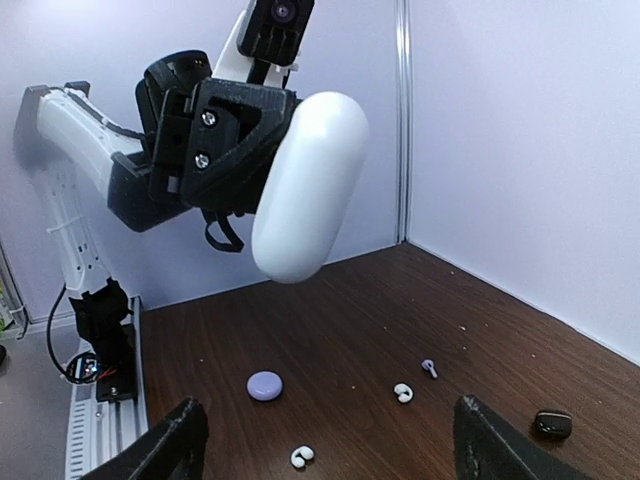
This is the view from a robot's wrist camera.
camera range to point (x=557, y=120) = 50 centimetres.
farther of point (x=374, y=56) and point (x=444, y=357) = Point (x=374, y=56).
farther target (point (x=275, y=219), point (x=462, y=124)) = Point (x=462, y=124).
